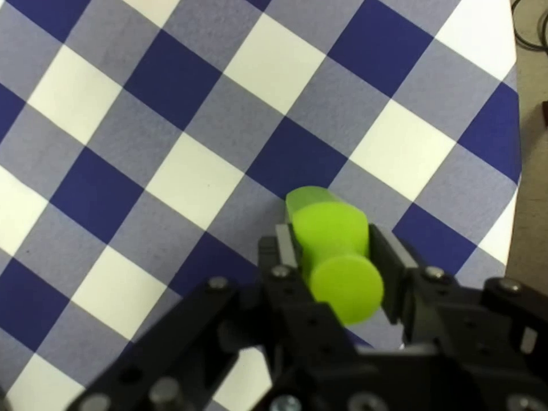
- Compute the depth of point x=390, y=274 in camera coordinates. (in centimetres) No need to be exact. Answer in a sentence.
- Its depth is about 15 centimeters.
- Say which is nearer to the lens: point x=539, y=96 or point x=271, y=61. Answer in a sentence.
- Point x=271, y=61 is closest.
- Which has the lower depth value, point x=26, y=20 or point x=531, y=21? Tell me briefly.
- Going with point x=26, y=20.
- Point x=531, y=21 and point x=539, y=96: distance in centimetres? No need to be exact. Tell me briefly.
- Estimated: 17 centimeters.
